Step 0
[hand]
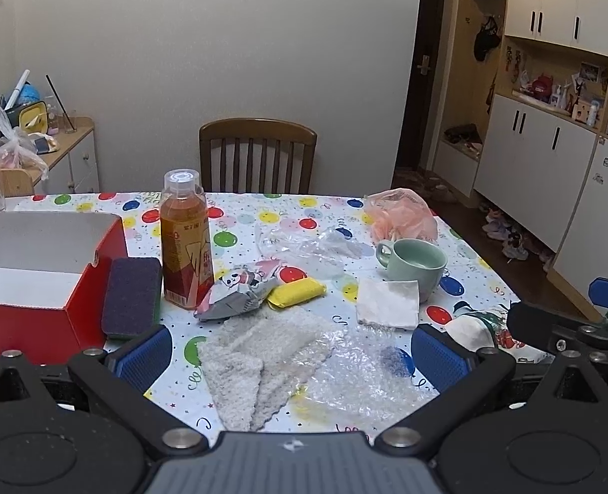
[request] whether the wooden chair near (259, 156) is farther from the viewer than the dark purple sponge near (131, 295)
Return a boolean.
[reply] True
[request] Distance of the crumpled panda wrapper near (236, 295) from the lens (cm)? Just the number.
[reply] 45.0
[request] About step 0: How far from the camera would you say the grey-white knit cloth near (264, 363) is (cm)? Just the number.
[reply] 41.5
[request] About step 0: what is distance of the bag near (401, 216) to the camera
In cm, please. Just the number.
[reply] 64.5
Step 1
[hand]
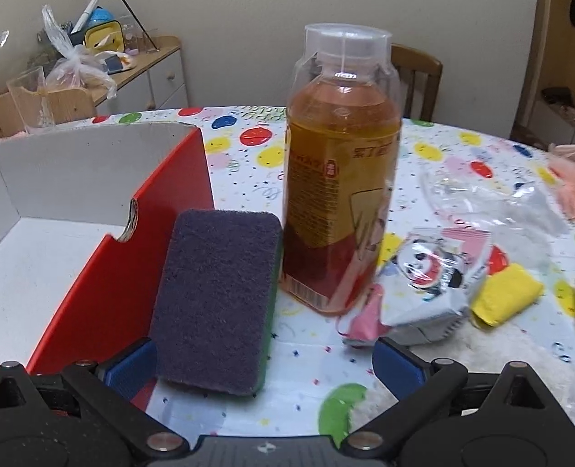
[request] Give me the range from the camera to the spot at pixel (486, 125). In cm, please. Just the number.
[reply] 111.8
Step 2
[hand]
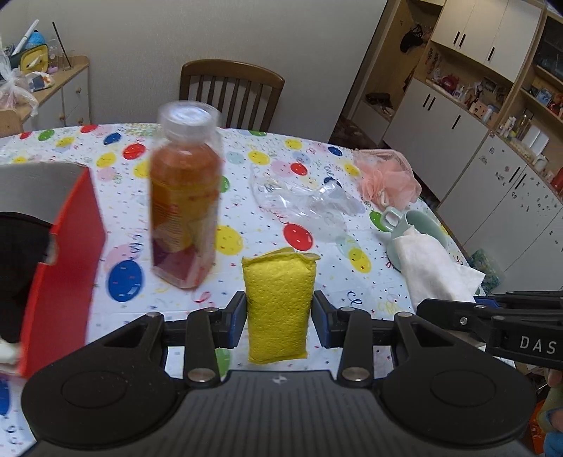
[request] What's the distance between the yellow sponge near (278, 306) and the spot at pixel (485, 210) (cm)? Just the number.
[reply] 205.9
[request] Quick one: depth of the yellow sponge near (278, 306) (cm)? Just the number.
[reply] 13.5
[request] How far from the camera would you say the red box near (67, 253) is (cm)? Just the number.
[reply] 16.9
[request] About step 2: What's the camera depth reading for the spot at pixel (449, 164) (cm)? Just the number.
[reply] 177.7
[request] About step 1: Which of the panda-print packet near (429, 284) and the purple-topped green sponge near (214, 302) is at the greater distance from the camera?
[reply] panda-print packet
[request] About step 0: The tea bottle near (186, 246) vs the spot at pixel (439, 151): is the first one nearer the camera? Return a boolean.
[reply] True
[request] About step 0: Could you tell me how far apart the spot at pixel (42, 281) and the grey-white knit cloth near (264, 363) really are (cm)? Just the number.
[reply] 38.0
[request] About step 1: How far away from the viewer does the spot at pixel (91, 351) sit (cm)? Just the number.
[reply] 12.8
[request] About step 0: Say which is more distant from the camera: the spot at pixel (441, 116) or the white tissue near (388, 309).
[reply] spot at pixel (441, 116)
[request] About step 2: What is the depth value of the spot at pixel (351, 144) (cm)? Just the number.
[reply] 253.7
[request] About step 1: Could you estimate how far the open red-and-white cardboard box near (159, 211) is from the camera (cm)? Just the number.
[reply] 19.1
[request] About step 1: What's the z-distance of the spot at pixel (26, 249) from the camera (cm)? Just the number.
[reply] 28.8
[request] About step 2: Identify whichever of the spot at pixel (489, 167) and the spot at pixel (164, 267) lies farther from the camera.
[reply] spot at pixel (489, 167)
